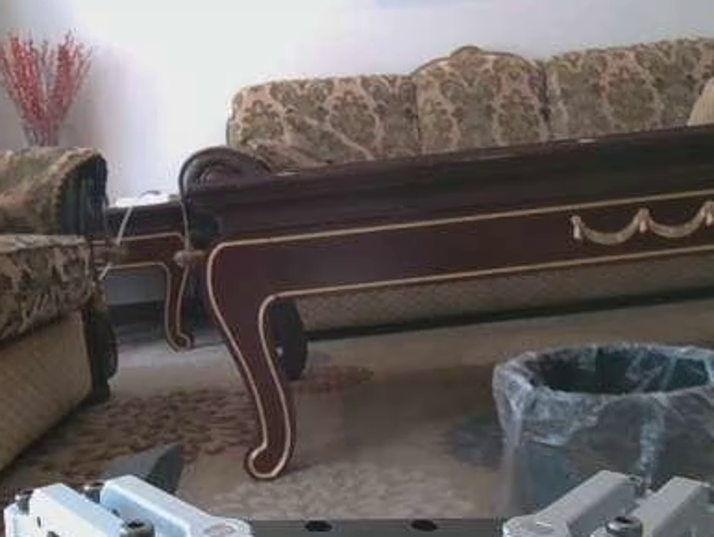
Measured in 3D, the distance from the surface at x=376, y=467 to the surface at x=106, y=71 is 253 cm.
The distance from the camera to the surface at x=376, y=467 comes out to 124 cm.
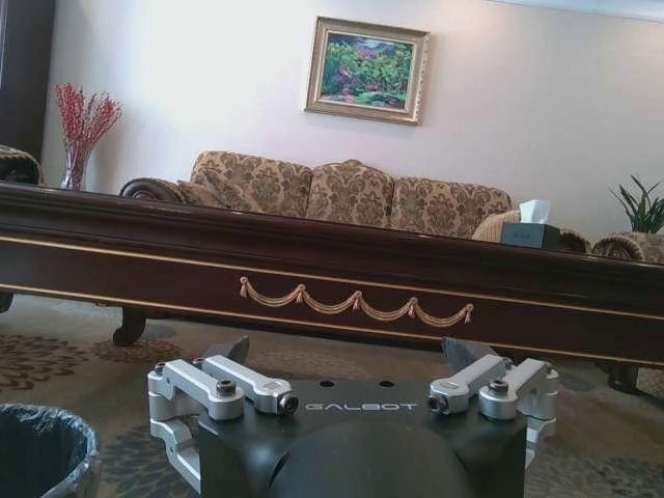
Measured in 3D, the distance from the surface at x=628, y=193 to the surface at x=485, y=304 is 259 cm.
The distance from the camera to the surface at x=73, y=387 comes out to 108 cm.
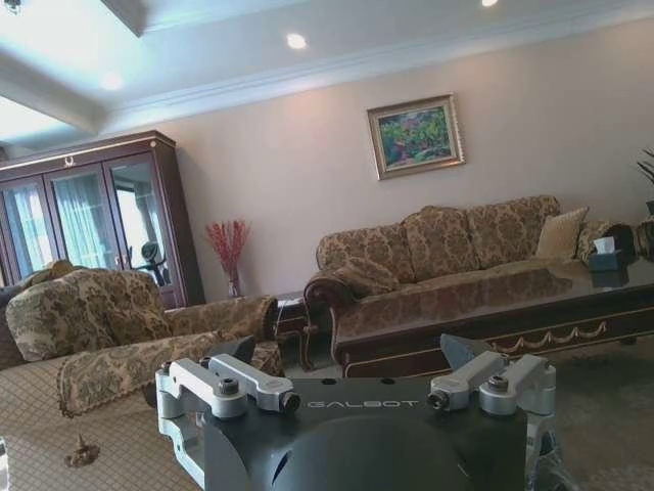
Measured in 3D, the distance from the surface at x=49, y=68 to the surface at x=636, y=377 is 416 cm.
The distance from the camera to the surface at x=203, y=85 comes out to 365 cm.
